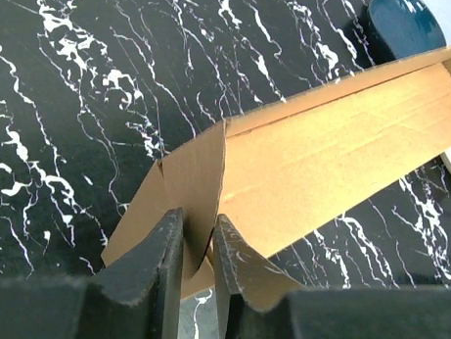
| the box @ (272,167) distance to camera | 19.2 cm |
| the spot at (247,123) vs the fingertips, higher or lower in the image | higher |
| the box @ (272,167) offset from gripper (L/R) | right by 3.6 cm |
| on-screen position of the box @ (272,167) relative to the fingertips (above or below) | above |
